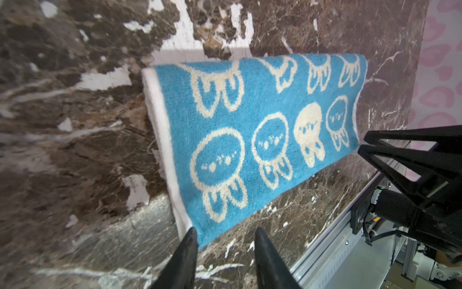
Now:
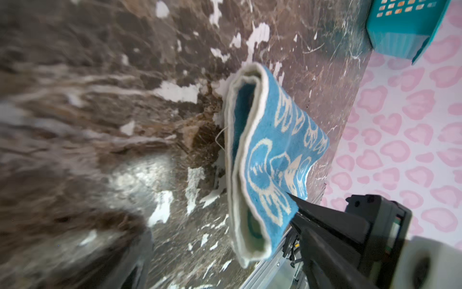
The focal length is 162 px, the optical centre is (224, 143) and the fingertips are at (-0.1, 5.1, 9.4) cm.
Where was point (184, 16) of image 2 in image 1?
[76, 4]
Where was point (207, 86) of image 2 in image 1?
[137, 64]
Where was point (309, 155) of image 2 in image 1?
[337, 95]
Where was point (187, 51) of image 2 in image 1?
[96, 37]
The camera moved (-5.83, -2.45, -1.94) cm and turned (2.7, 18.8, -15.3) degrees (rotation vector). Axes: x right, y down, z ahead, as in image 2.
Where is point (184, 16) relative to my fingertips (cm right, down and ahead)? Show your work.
In image 1: (76, 4)
Lens distortion: small
Corrected for the turn = (76, 4) rotated by (-2.7, -18.8, 15.3) degrees = (17, -92)
Disparity in x = 17 − 184 = -167 px
Pixels from centre = 17 − 224 = -207 px
Depth = (focal length × move right − pixels from centre × move ahead) / disparity = (162 × (-5.83) − (-207) × (-1.94)) / (-167) = (-944.46 − 401.58) / (-167) = -1346.04 / (-167) = 8.1 cm
Right of the camera ≈ -2.0 cm
Down from the camera ≈ -6.0 cm
Offset = (right, down, depth) − fingertips = (-2.0, -6.0, 8.1) − (-0.1, 5.1, 9.4) = (-1.9, -11.1, -1.3) cm
Between the fingers? no
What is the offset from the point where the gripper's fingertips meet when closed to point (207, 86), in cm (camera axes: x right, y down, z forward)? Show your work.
In image 1: (137, 64)
Lens distortion: small
Corrected for the turn = (137, 64) rotated by (-2.7, -18.8, 15.3) degrees = (88, 23)
Disparity in x = 88 − 207 = -119 px
Pixels from centre = 88 − 224 = -136 px
Depth = (focal length × move right − pixels from centre × move ahead) / disparity = (162 × (-5.83) − (-136) × (-1.94)) / (-119) = (-944.46 − 263.84) / (-119) = -1208.3 / (-119) = 10.2 cm
Right of the camera ≈ -1.1 cm
Down from the camera ≈ -3.4 cm
Offset = (right, down, depth) − fingertips = (-1.1, -3.4, 10.2) − (-0.1, 5.1, 9.4) = (-1.0, -8.5, 0.8) cm
Between the fingers? no
